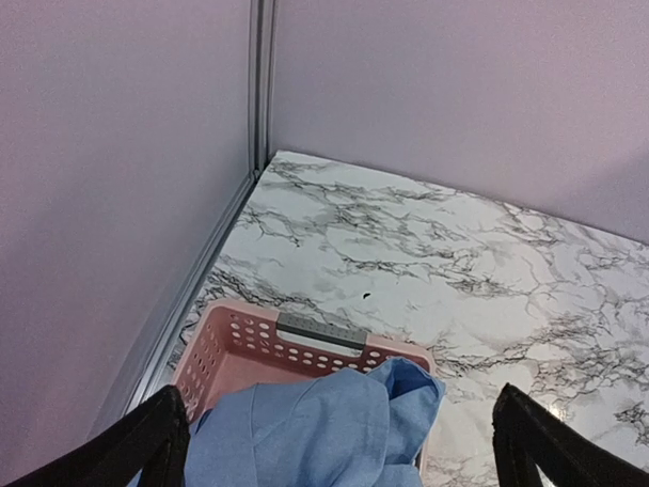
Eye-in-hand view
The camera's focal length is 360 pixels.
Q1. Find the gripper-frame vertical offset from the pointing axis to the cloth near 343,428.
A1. Down 137 mm.

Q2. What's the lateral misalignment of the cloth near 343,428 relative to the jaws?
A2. Right 3 mm.

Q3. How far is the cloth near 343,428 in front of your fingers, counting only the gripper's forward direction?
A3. Approx. 85 mm.

